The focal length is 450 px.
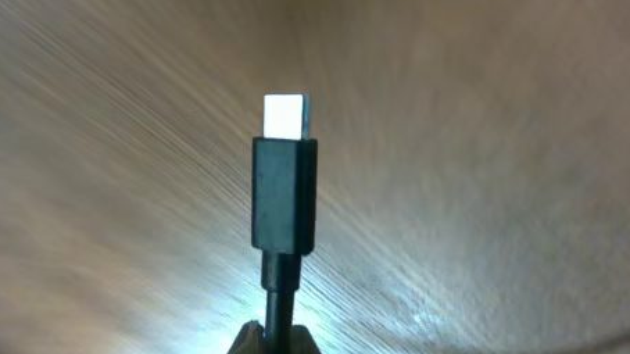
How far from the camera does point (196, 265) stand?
0.472 ft

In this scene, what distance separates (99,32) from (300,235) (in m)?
0.079

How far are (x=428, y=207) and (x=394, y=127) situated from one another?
2.9 centimetres

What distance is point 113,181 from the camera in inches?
5.13

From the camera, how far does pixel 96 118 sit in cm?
12.3

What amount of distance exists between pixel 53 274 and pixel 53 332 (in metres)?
0.025

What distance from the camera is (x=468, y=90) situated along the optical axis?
0.128 meters

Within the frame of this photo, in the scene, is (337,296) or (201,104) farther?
(337,296)

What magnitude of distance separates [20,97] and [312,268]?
100 mm

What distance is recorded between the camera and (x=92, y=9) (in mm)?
112

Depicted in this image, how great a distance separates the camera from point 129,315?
0.491 feet

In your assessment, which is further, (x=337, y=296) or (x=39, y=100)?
(x=337, y=296)

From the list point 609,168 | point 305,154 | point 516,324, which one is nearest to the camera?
point 305,154

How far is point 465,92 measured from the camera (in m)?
0.128

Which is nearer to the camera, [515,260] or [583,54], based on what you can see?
[583,54]

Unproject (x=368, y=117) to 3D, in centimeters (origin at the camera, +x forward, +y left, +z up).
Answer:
(12.9, -1.5, 1.7)

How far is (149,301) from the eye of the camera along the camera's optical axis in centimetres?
14.8

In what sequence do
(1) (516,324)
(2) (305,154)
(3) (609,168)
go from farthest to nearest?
(1) (516,324) → (3) (609,168) → (2) (305,154)

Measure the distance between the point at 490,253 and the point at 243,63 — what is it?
0.099 meters

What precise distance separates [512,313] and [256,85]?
0.387 feet

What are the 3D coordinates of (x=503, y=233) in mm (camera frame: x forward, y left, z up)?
(148, -60, -18)

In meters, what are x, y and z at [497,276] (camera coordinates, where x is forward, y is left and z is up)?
(0.154, -0.061, -0.033)

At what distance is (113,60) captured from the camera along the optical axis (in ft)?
0.384
